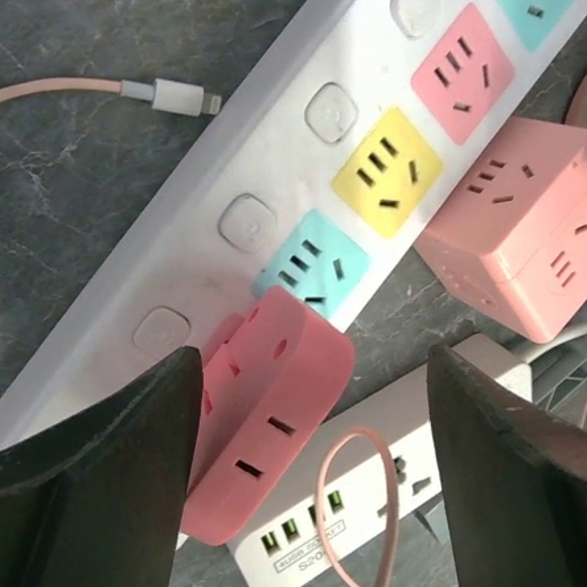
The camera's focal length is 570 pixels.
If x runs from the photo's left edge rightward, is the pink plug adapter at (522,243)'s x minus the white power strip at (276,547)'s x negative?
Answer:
no
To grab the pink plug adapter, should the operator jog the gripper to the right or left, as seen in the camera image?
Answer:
right
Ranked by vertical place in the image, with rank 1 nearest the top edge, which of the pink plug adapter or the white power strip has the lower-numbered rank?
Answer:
the pink plug adapter
